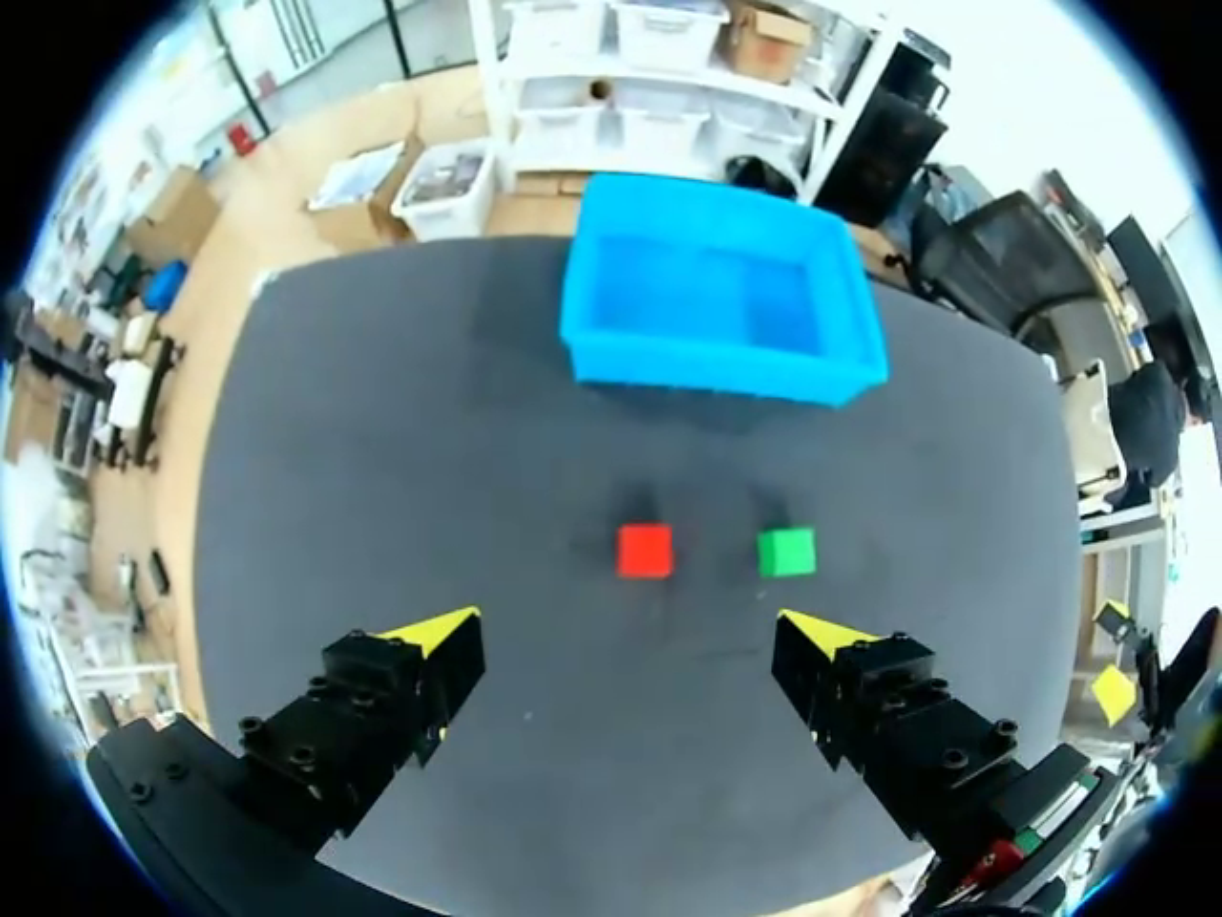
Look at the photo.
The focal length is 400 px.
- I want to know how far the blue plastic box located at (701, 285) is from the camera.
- about 32.3 cm
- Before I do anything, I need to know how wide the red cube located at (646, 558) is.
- about 3.2 cm
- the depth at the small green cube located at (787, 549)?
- about 25.1 cm
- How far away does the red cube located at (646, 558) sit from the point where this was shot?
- about 24.2 cm
